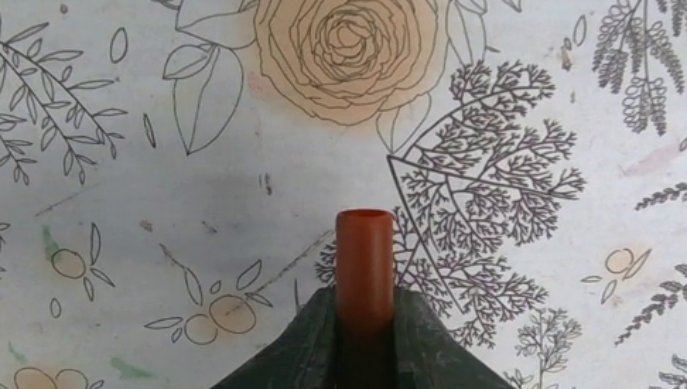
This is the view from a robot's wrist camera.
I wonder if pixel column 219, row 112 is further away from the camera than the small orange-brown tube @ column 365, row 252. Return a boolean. true
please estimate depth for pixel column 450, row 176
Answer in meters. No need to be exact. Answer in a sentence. Looking through the camera, pixel column 450, row 176 is about 0.14m away.
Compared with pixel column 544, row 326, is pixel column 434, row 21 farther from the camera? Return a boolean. false
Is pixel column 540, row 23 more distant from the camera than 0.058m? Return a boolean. true
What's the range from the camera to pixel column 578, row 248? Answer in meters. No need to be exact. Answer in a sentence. The distance from the camera to pixel column 578, row 248 is 0.15m.
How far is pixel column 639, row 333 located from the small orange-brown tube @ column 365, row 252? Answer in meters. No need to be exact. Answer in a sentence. Taking depth into account, pixel column 639, row 333 and the small orange-brown tube @ column 365, row 252 are 0.10m apart.
